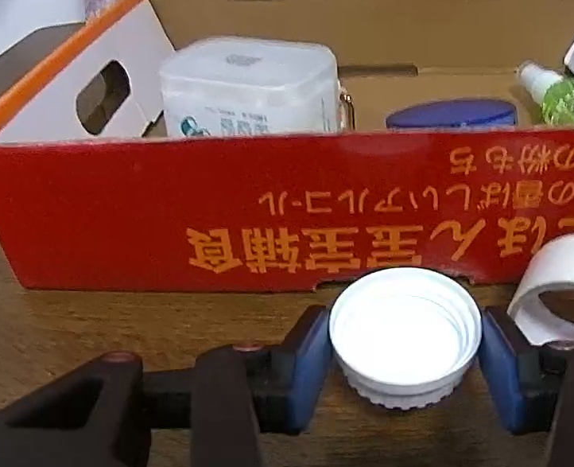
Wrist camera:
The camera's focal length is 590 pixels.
Query: If I'm looking through this camera, how far away is the spot at pixel (134,379)?
Result: 97 mm
Query: Give the depth of the spot at pixel (54,398) relative to the camera.
Result: 89 mm
Query: The spot at pixel (451,185) vs the spot at pixel (139,17): is the first one farther from the camera? Answer yes or no.
Result: no
Query: I want to know how far the spot at pixel (471,411) is from the camera.
Result: 178 mm
Query: Which is the more faraway one, the spot at pixel (516,20) or the spot at pixel (269,153)?
Result: the spot at pixel (516,20)
